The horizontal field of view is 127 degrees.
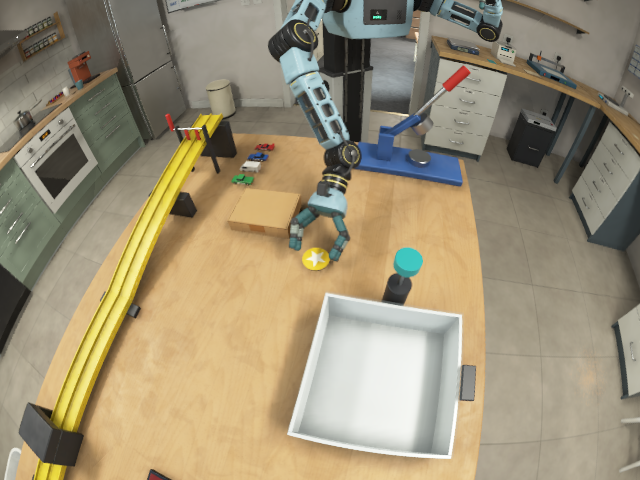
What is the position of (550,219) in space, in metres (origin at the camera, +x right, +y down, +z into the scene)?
(1.737, -0.155, 1.697)

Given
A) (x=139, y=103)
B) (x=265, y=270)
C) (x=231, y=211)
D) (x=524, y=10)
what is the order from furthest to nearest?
(x=139, y=103) → (x=524, y=10) → (x=231, y=211) → (x=265, y=270)

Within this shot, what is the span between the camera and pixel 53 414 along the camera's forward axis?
37.4 centimetres

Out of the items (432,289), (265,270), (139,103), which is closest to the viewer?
(432,289)

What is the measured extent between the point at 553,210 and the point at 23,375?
4.054 metres

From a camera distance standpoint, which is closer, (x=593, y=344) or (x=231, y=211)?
(x=231, y=211)

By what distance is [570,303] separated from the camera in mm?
1279

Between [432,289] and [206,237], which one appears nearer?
[432,289]

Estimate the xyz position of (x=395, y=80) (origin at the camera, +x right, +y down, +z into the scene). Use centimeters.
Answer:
(95.7, -202.2, 320.6)

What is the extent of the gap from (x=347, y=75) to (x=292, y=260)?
84.1 cm

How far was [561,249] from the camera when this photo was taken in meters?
1.526

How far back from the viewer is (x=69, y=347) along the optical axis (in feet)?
1.666

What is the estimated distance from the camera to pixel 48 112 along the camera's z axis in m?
1.370

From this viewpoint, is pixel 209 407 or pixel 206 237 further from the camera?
pixel 206 237

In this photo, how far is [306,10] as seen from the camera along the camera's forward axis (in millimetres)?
574

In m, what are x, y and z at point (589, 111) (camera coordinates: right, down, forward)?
(2.067, -0.986, 1.373)

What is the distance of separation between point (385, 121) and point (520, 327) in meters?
2.067

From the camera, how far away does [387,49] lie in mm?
4243

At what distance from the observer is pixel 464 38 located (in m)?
1.777

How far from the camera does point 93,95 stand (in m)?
1.696

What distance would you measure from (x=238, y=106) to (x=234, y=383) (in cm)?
300.9

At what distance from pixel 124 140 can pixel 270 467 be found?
2.875 metres

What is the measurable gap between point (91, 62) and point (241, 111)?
5.706 ft
